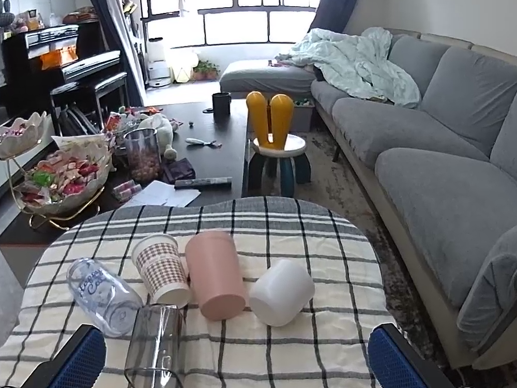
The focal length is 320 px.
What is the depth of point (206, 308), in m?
0.385
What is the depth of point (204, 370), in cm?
34.8
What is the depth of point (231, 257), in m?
0.419
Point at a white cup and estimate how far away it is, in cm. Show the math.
Position in the image: (282, 292)
Edges: (257, 317), (305, 269)
Apparent size = √((305 - 257)² + (317 - 269)²) = 68 px
True size ≈ 8.3 cm
Distance = focal length × true size / apparent size = 320 × 8.3 / 68 = 39.1 cm
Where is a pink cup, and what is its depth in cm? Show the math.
Position in the image: (212, 262)
Edges: (206, 231), (225, 319)
Apparent size = √((225 - 206)² + (319 - 231)²) = 90 px
True size ≈ 12.0 cm
Distance = focal length × true size / apparent size = 320 × 12.0 / 90 = 42.7 cm
